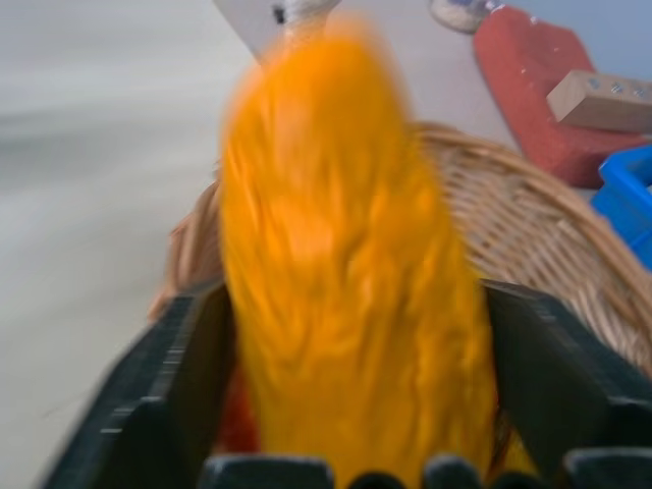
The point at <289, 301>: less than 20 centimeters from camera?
yes

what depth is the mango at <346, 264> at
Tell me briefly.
The mango at <346, 264> sits about 7.4 centimeters away.

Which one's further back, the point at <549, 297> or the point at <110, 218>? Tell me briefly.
The point at <110, 218> sits farther back.

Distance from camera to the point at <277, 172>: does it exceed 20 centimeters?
no

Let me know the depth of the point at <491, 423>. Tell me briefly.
Estimated at 7.9 centimeters.

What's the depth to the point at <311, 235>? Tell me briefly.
7.5 centimeters or so.

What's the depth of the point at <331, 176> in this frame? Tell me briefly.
Somewhere near 7.7 centimeters.

